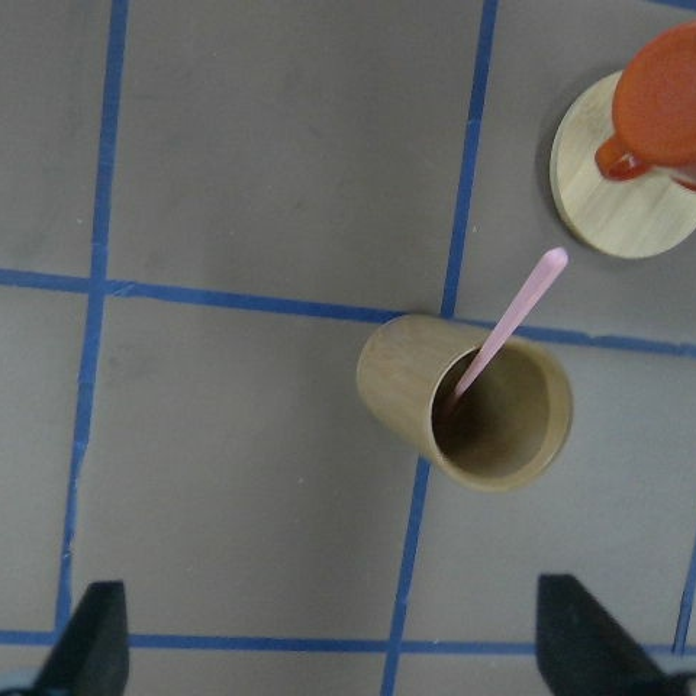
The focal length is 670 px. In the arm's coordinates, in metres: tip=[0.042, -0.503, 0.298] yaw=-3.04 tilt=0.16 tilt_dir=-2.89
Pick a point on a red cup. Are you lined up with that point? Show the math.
Red cup: pixel (688, 94)
Going straight down, the gripper lands at: (227, 396)
Gap right in the picture: about 0.204 m
Gap up in the picture: about 0.157 m
Picture right, in the arm's axes = (cos(yaw), sin(yaw)) = (cos(-3.04), sin(-3.04)) = (-0.995, -0.101)
Picture up, in the arm's axes = (-sin(yaw), cos(yaw)) = (0.101, -0.995)
Move = gap right * picture right + gap up * picture up = 0.204 * (-0.995, -0.101) + 0.157 * (0.101, -0.995) = (-0.187, -0.177) m
New position = tip + move = (0.042, -0.503) + (-0.187, -0.177) = (-0.145, -0.680) m
Length of the move = sqrt((-0.187)^2 + (-0.177)^2) = 0.257 m
Lined up (within 0.02 m)? 0.257 >= 0.02, so no
